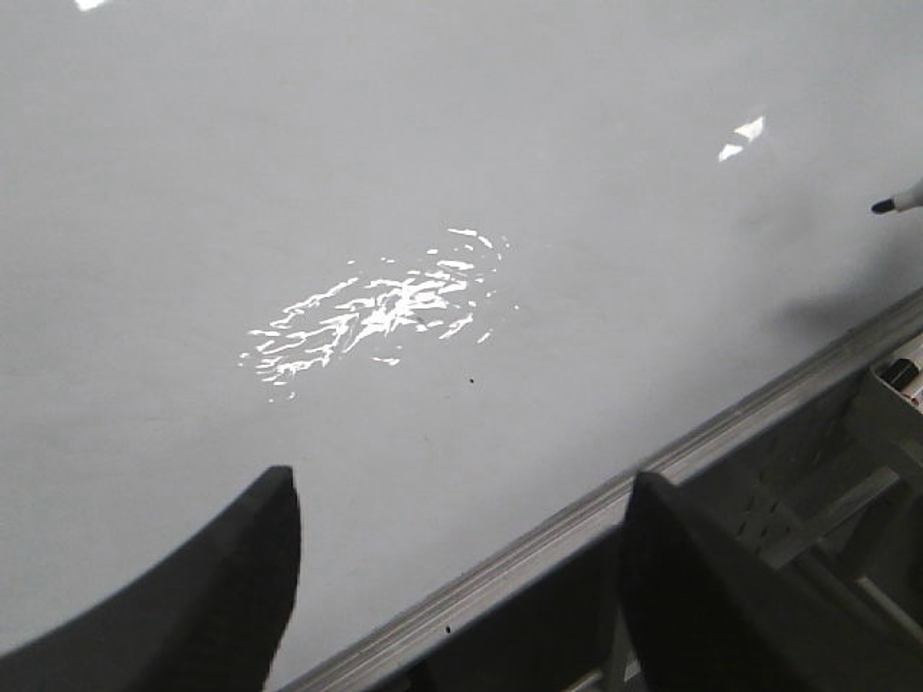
To get my fingers lined up with the marker at column 896, row 205, which way and how far do I move sideways (centimeters)? No need to be exact. Return JSON. Count right as positive.

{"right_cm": 17}

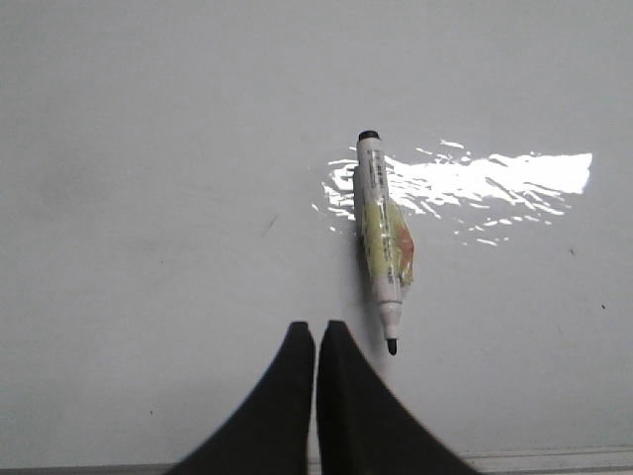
To get my fingers lined up with the marker at column 374, row 207, which way and how far do I move sideways (centimeters)? No need to be exact. Return JSON. Positive means right.

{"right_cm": 3}

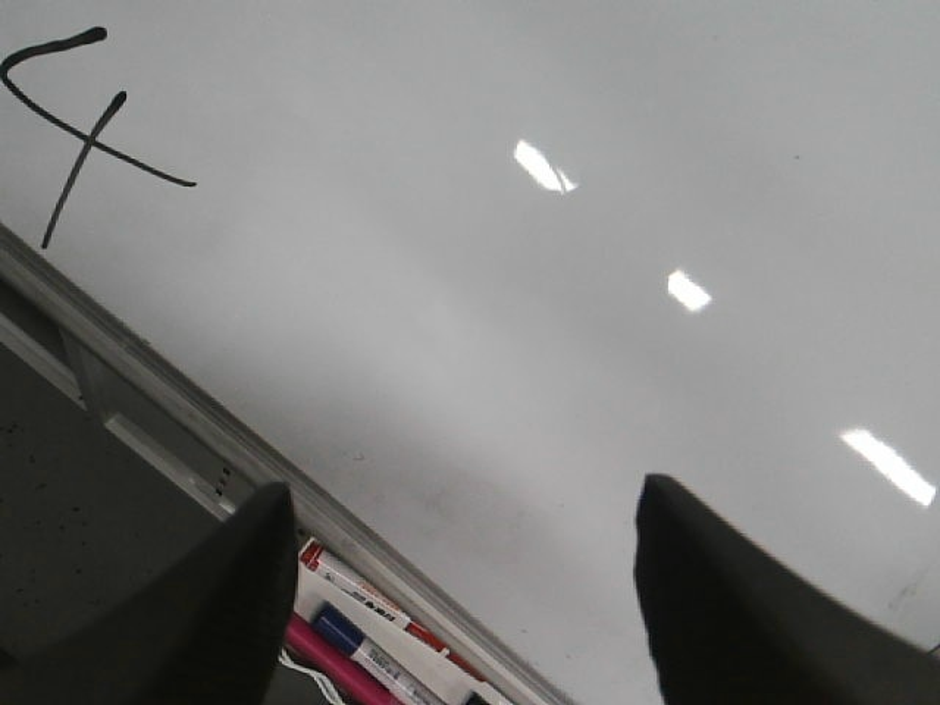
To get my fingers lined up with the marker at column 331, row 624, which way and how far do I move sideways (centimeters)? No need to be exact. Return JSON. Positive means right.

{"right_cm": -9}

